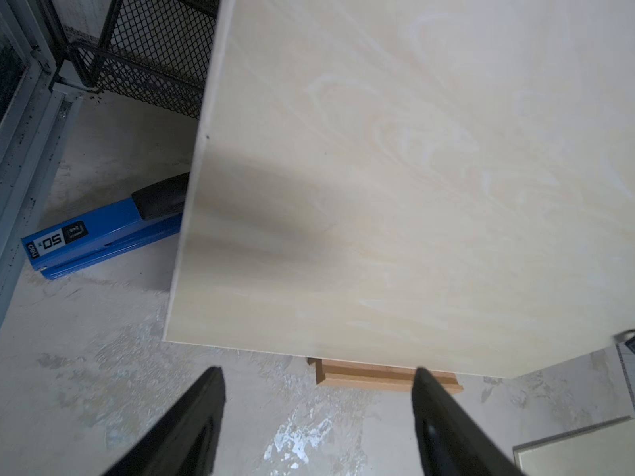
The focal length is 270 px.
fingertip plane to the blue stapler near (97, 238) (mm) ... 126
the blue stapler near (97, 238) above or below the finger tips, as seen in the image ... above
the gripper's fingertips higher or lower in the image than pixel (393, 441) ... higher
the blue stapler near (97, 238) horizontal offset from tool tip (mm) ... 180 left
